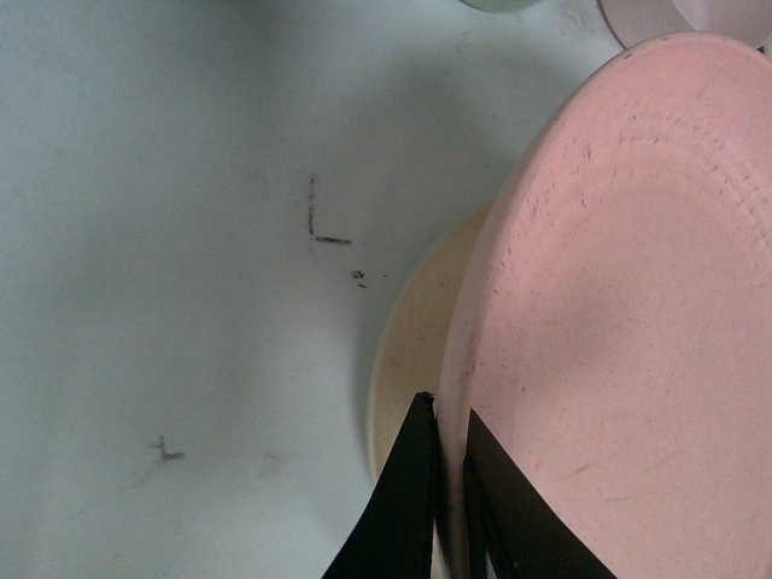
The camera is 199 mm above the tabletop.
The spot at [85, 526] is 0 mm above the tabletop.
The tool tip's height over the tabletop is 105 mm.
